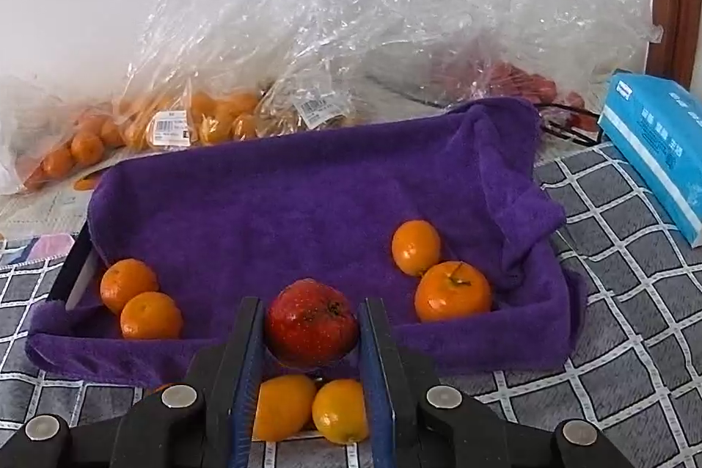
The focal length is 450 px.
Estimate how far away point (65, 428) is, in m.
0.07
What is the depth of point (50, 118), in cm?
43.9
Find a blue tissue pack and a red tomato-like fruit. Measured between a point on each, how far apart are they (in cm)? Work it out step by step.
Blue tissue pack: pixel (688, 158), depth ≈ 23.6 cm
Red tomato-like fruit: pixel (312, 327), depth ≈ 10.7 cm
Offset in the image plane ≈ 27.1 cm
Depth offset = 23.6 - 10.7 = 12.9 cm
Total distance = sqrt(offset in the image plane^2 + depth offset^2) = sqrt(27.1^2 + 12.9^2) = 30.0 cm
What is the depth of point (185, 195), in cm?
38.7
